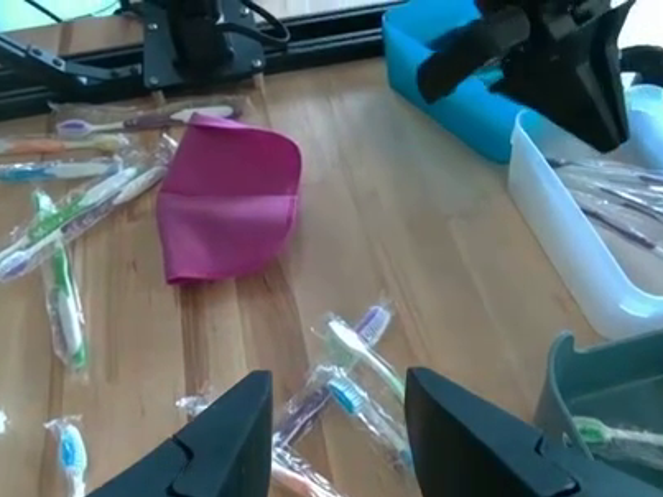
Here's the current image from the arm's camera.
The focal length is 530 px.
In reality, the magenta pouch is 0.119 metres wide.
In camera coordinates, the magenta pouch has a depth of 0.448 metres.
